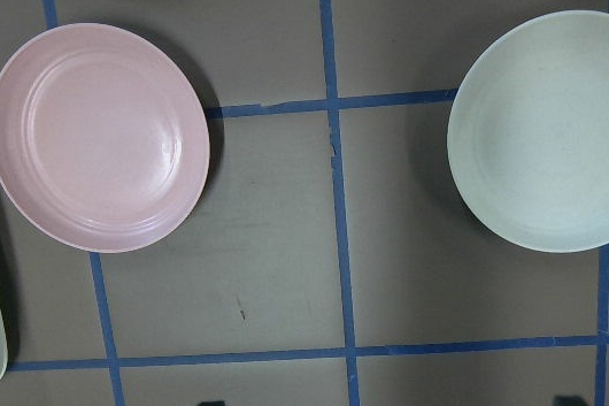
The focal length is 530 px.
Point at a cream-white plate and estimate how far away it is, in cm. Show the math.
Position in the image: (569, 129)
Edges: (569, 10), (569, 252)
Apparent span = 252 - 10 = 242 px
Physical span ≈ 19.8 cm
Distance = focal length * physical span / apparent span = 530 * 19.8 / 242 = 43.4 cm
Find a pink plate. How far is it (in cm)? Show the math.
Position in the image: (99, 133)
Edges: (98, 24), (98, 252)
Apparent span = 252 - 24 = 228 px
Physical span ≈ 19.9 cm
Distance = focal length * physical span / apparent span = 530 * 19.9 / 228 = 46.3 cm
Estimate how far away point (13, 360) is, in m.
0.54
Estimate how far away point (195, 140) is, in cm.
47.2
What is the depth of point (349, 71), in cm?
46.3
